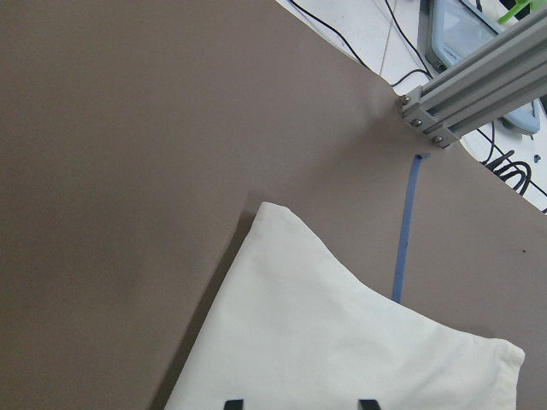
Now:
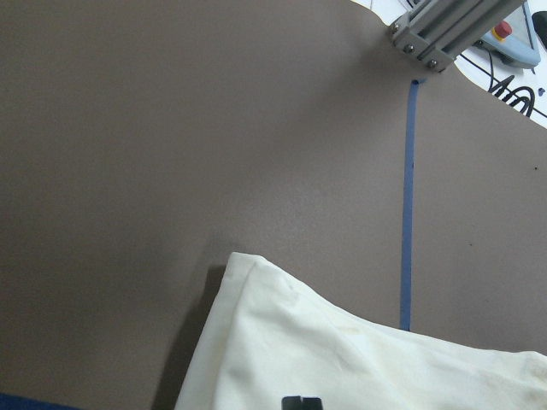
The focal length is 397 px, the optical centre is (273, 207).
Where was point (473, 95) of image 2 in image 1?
[473, 171]
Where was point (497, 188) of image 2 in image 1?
[485, 270]
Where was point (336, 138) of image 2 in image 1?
[334, 212]
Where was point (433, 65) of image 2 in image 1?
[438, 141]
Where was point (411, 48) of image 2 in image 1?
[418, 122]
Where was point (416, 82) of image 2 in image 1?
[419, 157]
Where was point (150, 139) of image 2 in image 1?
[149, 206]
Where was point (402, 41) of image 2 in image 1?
[410, 114]
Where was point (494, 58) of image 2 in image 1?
[497, 123]
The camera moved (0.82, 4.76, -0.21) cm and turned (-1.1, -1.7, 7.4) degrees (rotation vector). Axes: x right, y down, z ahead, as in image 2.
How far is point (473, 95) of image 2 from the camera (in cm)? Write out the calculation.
Match in image 1: (473, 171)
Lens distortion: small
Without the rotation = (473, 171) rotated by (1.1, 1.7, -7.4) degrees = (482, 136)
Parallax in y = 136 − 95 = 41 px
Pixels from centre = 136 − 207 = -71 px
Depth = (focal length × move down − pixels from centre × move ahead) ÷ parallax = (397 × 4.76 − (-71) × (-0.21)) ÷ 41 = (1889.72 − 14.91) ÷ 41 = 1874.81 ÷ 41 = 45.7 cm
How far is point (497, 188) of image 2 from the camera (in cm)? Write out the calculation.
Match in image 1: (485, 270)
Lens distortion: small
Without the rotation = (485, 270) rotated by (1.1, 1.7, -7.4) degrees = (506, 234)
Parallax in y = 234 − 188 = 46 px
Pixels from centre = 234 − 207 = 27 px
Depth = (focal length × move down − pixels from centre × move ahead) ÷ parallax = (397 × 4.76 − 27 × (-0.21)) ÷ 46 = (1889.72 − (-5.67)) ÷ 46 = 1895.39 ÷ 46 = 41.2 cm
